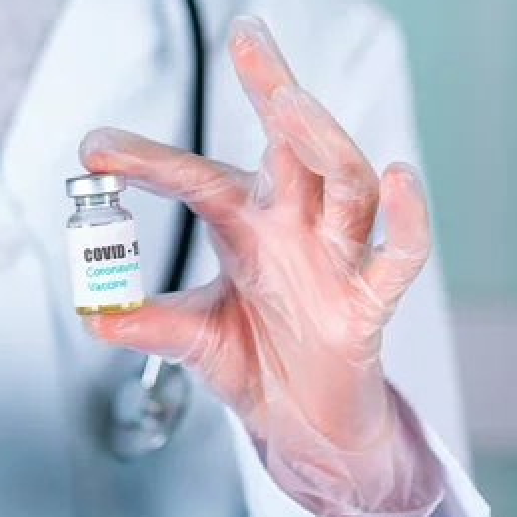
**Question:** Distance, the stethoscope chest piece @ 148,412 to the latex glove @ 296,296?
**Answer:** 142 mm.

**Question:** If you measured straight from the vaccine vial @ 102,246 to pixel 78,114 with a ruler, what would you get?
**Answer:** 209 mm.

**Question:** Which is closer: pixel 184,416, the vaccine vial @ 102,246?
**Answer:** The vaccine vial @ 102,246.

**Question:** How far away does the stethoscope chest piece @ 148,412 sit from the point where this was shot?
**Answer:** 1022 mm.

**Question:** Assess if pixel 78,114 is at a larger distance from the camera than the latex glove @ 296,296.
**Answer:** Yes.

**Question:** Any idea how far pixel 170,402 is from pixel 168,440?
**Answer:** 26 mm.

